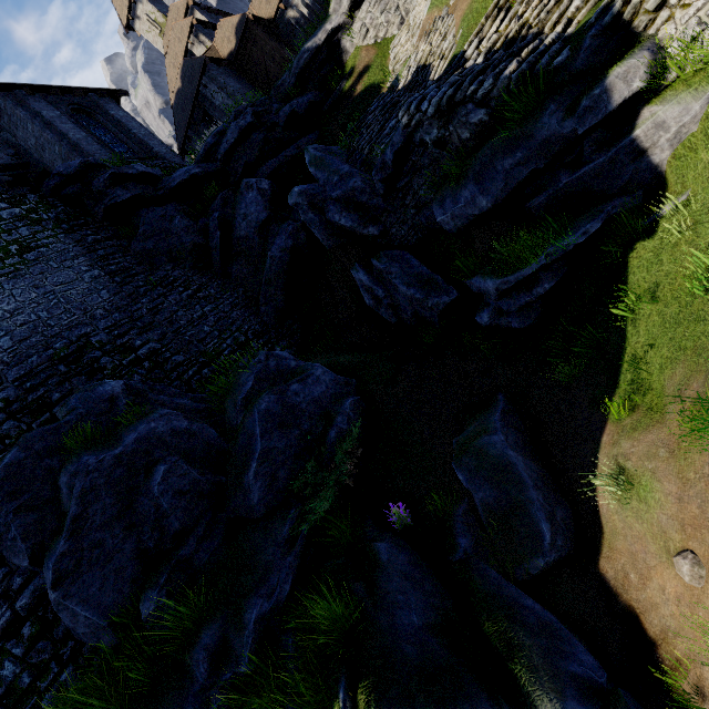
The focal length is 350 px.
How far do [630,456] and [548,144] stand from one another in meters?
5.31

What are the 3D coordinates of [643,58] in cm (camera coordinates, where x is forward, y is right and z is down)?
(518, 422, -433)

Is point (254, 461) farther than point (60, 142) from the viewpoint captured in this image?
No

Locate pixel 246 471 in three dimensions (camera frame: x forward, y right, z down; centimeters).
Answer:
(772, -235, 255)

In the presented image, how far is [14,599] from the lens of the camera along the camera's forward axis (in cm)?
762

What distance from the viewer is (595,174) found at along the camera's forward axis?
6398 millimetres

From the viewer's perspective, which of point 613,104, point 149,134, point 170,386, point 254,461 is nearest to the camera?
point 613,104

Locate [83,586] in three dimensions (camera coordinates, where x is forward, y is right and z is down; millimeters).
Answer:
(6602, -5044, 4322)

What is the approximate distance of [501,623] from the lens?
15.9 feet

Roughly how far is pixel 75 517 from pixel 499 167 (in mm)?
10843

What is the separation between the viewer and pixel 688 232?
17.9 feet

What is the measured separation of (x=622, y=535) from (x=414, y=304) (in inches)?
294

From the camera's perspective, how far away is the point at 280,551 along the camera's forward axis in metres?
6.64

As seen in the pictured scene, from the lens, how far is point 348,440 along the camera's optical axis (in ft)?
25.8

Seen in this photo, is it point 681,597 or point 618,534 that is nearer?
point 681,597

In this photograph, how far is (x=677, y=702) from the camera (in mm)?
3965

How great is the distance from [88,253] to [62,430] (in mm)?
9146

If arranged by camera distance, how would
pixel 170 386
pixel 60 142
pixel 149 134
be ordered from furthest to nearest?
pixel 149 134 → pixel 60 142 → pixel 170 386

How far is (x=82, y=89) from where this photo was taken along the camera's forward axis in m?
19.1

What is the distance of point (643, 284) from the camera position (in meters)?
5.93

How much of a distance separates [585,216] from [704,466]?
4.49 metres

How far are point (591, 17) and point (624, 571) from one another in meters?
8.88

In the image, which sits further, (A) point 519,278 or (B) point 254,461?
(B) point 254,461
